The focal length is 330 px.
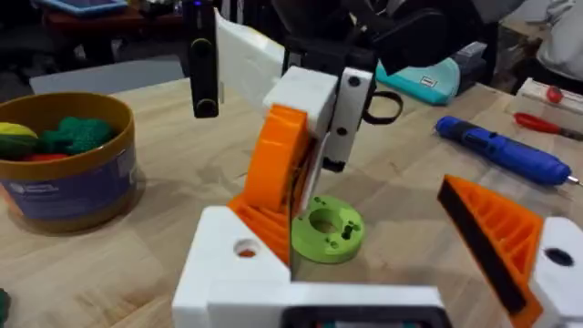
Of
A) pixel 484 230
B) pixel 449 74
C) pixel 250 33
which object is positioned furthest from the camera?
pixel 449 74

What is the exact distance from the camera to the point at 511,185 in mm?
490

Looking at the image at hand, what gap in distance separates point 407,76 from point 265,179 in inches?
27.07

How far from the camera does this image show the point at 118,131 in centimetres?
36.7

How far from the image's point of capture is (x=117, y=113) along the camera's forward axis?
14.25 inches

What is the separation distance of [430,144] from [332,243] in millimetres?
315

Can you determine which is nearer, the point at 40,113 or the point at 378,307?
the point at 378,307

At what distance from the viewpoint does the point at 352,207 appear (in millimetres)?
377

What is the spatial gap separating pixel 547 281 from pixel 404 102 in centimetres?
65.0

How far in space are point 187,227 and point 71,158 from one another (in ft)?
0.425

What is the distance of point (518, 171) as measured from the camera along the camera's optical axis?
50.5 centimetres

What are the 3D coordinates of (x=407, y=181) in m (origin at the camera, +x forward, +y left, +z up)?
(0.469, -0.168, -0.020)

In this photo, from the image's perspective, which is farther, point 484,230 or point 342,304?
point 484,230

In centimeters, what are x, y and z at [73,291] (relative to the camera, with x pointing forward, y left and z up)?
(28.7, 18.7, -10.7)

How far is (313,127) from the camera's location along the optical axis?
14.7 cm

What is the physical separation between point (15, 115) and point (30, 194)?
0.339 ft

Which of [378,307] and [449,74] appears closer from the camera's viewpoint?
[378,307]

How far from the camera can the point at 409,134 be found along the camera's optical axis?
580 mm

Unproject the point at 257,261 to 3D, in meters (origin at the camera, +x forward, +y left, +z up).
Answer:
(0.079, 0.008, -0.022)

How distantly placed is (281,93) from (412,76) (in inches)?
25.12

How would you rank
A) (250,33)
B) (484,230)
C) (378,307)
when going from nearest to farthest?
(378,307), (484,230), (250,33)

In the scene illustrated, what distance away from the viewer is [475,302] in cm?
32.4

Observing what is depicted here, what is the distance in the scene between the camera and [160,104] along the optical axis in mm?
562
